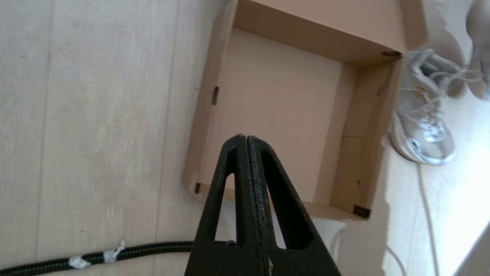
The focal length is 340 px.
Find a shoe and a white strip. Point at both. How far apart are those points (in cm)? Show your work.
Shoe: at (420, 135), depth ≈ 70.9 cm
White strip: at (108, 253), depth ≈ 58.8 cm
Offset across the image ≈ 66.2 cm
Depth offset = 70.9 − 58.8 = 12.1 cm
Distance = √(offset across the image² + depth offset²) = √(66.2² + 12.1²) = 67.3 cm
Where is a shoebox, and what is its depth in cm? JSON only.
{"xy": [316, 30], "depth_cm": 57.2}
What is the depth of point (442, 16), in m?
0.76
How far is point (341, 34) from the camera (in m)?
0.57
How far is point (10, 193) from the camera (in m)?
0.55
